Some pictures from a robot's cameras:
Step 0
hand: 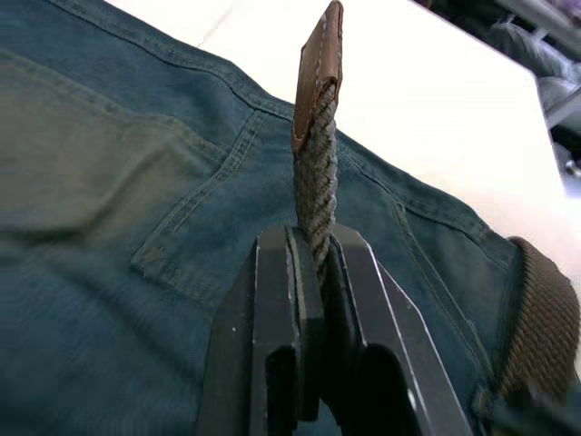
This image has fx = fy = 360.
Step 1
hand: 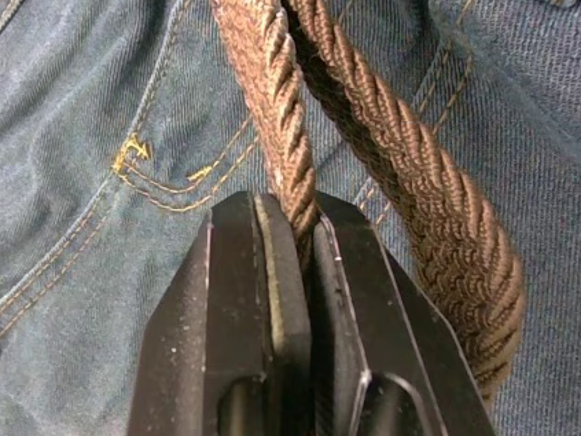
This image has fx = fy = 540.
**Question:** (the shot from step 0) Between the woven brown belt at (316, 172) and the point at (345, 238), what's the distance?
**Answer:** 1.7 centimetres

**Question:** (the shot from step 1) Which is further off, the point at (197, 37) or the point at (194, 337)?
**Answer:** the point at (197, 37)

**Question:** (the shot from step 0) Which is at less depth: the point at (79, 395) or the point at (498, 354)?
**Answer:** the point at (79, 395)

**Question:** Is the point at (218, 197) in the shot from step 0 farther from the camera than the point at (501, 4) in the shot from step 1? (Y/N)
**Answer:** Y

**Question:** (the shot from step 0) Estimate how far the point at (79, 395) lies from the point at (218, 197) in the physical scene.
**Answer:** 11.7 centimetres

